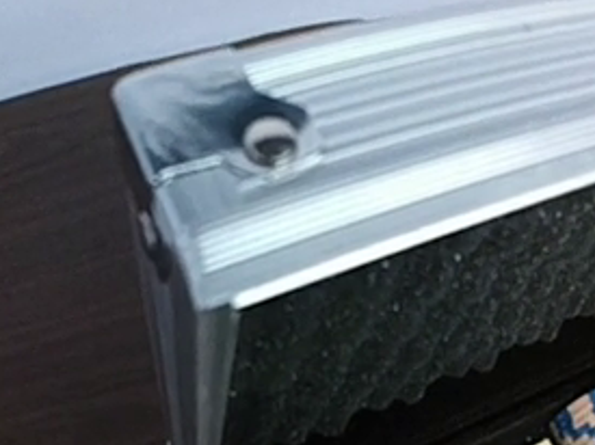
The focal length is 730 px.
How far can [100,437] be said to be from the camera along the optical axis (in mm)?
301

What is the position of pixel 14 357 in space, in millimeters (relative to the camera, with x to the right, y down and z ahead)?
(-134, 61, 323)

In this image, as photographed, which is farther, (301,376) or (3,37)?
(3,37)

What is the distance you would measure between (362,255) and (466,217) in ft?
0.044

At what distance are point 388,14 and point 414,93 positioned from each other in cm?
45.2

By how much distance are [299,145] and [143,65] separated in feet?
1.347

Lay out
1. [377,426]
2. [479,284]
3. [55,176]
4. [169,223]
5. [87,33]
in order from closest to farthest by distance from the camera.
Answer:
1. [169,223]
2. [479,284]
3. [377,426]
4. [55,176]
5. [87,33]

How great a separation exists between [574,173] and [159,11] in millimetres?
403

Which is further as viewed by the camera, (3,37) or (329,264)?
(3,37)

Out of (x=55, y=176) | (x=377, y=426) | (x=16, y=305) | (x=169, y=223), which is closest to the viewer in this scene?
(x=169, y=223)

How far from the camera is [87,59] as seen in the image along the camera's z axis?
0.455 metres

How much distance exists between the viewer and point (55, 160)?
40.3 centimetres

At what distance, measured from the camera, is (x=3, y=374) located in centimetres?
31.6

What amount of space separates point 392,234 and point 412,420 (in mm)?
209

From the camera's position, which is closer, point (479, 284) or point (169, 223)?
point (169, 223)

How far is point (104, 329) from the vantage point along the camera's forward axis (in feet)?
1.099

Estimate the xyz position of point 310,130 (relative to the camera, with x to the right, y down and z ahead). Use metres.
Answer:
(0.001, -0.010, 0.081)

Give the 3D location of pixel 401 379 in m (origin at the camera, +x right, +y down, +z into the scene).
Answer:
(0.034, 0.051, 0.233)

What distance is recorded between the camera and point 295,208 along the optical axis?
0.077m

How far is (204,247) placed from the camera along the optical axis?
0.073m

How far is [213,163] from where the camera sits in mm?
78

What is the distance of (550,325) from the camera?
10.96 inches

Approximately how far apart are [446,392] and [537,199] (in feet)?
0.676
